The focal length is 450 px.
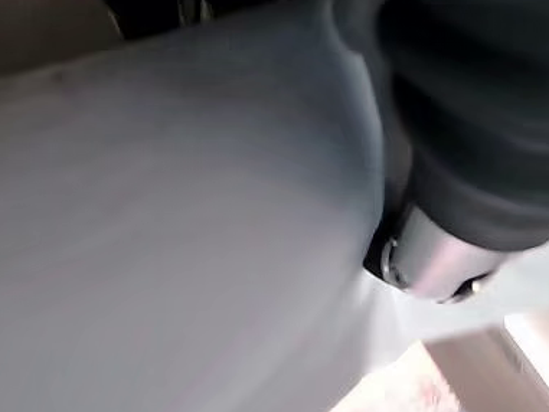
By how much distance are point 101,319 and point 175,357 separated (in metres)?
0.028

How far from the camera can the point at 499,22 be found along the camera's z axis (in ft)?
0.279

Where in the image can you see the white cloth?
(75, 300)

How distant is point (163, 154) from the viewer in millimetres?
149

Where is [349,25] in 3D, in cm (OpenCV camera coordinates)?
(2.1, -5.1, 13.5)

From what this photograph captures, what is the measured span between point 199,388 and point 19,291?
2.66 inches

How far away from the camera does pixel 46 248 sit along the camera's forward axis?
5.51 inches

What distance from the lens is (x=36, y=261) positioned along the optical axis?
13.9cm

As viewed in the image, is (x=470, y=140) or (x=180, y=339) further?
(x=180, y=339)

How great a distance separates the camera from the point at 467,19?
90 millimetres

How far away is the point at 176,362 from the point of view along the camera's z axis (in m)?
0.150

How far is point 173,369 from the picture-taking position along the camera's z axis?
150 mm

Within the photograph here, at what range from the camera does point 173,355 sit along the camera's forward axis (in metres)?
0.149

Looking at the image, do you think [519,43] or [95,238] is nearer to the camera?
[519,43]

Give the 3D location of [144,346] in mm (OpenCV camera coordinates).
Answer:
(-43, 47, 146)

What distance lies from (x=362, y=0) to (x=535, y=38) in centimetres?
5.3
